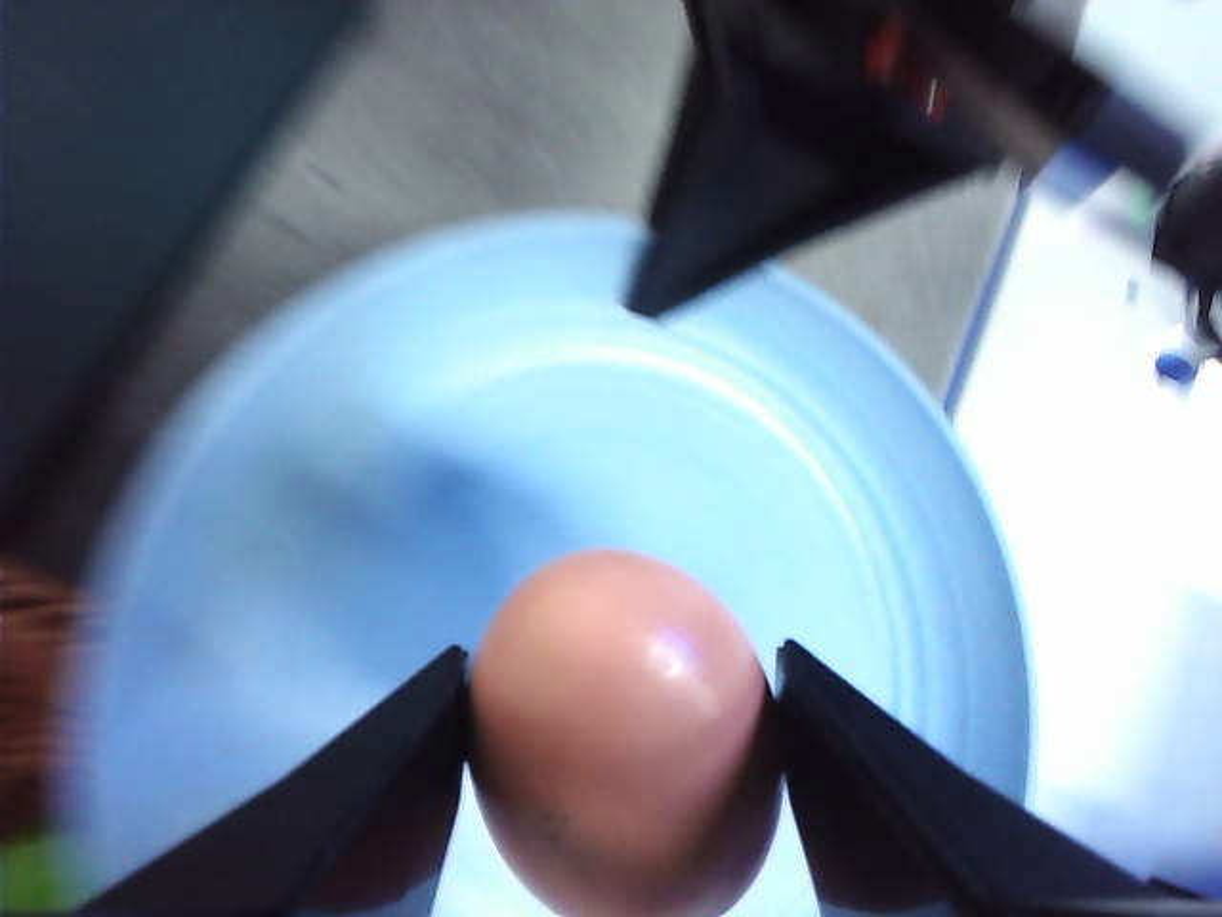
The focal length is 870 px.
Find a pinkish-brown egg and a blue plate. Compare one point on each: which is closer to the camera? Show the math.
Pinkish-brown egg: at (625, 768), depth ≈ 9.6 cm
Blue plate: at (455, 415), depth ≈ 21.9 cm
Depths: 9.6 < 21.9
Answer: pinkish-brown egg
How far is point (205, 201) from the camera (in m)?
0.310
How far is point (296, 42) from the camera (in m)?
0.331
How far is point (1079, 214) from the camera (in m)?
0.381
